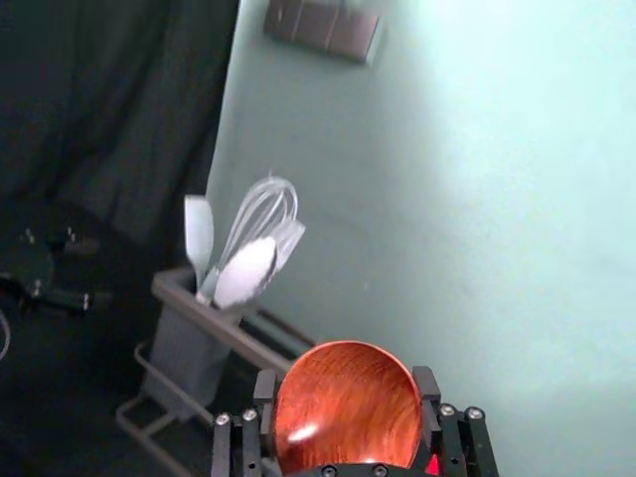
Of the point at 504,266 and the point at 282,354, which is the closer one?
the point at 282,354

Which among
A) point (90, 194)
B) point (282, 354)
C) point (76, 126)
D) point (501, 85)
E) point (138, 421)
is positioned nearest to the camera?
point (138, 421)

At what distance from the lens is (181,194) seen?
0.943 meters

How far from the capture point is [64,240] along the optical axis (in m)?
0.423

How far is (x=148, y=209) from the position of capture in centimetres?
94.9

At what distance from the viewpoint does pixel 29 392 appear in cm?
37.7

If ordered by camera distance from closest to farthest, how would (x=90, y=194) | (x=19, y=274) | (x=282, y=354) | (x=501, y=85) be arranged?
1. (x=19, y=274)
2. (x=282, y=354)
3. (x=501, y=85)
4. (x=90, y=194)

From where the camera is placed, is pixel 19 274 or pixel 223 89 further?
pixel 223 89

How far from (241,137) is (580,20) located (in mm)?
711

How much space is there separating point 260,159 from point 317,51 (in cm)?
27.6

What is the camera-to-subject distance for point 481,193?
0.733 metres

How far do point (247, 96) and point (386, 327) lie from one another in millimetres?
631

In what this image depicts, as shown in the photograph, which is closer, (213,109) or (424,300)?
(424,300)

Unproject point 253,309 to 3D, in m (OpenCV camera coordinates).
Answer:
(-0.057, 0.063, 0.351)

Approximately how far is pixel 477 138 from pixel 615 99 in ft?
0.697

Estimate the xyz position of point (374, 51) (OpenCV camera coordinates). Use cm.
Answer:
(11.4, -37.7, 78.0)

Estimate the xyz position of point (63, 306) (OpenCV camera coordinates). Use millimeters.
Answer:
(-244, 65, 373)

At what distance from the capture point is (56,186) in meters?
0.818

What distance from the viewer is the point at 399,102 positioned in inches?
30.81

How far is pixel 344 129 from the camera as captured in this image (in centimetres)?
84.3

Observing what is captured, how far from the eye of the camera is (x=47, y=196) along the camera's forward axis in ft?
2.668

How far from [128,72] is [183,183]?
26.1 cm

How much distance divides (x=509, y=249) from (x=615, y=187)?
0.628ft
